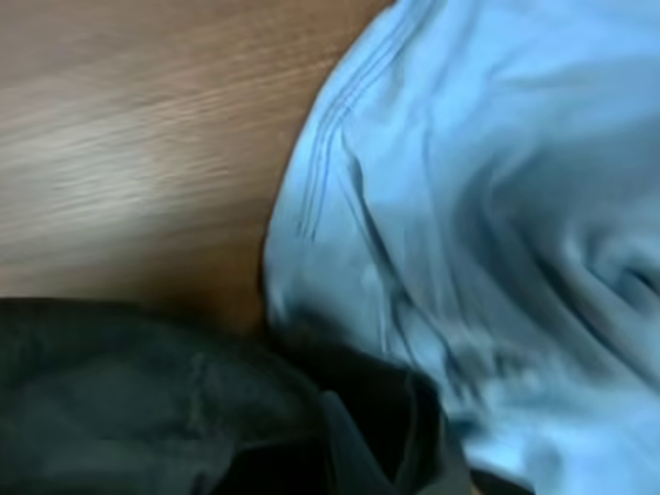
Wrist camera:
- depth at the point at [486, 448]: 205 mm.
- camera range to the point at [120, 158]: 228 mm.
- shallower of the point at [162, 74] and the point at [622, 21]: The point at [622, 21].
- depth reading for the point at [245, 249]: 230 mm.
